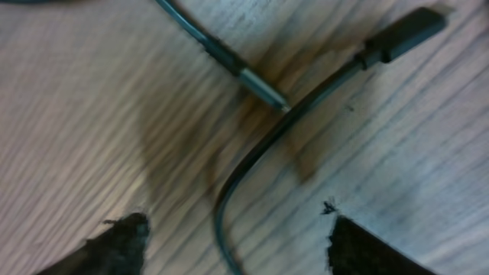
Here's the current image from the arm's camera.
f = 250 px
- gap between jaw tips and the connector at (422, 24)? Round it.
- 10 cm
